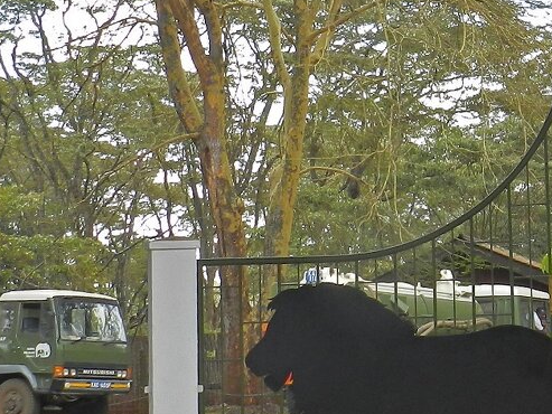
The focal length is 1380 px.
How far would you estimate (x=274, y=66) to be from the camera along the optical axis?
2574cm

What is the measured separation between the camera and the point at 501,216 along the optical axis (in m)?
29.2

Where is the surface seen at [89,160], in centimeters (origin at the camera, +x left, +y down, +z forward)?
(422, -104, 3099)

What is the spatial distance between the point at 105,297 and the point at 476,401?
13.8m

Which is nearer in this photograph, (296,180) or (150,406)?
(150,406)

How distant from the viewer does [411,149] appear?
95.0 ft

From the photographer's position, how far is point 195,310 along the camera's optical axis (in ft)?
30.1

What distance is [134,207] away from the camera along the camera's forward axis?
33.0 metres

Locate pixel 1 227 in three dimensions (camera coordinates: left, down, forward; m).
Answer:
(6.75, 0.52, 33.76)

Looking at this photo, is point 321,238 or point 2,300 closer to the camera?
point 2,300

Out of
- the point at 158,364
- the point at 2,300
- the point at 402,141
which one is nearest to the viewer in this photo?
the point at 158,364

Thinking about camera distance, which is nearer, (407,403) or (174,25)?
(407,403)

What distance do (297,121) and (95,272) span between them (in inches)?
258

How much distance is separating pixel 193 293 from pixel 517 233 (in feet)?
88.5

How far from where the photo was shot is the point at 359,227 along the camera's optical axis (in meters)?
26.3

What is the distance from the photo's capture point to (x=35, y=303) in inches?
872

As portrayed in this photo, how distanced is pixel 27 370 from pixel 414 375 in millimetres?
13125

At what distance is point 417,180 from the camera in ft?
101

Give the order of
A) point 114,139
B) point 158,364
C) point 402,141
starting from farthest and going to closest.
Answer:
1. point 114,139
2. point 402,141
3. point 158,364

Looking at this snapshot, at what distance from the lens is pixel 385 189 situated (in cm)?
2440

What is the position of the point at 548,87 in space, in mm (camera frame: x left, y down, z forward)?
(-4864, -2142, 25011)

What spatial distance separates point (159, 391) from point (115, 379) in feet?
45.3

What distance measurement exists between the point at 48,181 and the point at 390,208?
8.78m
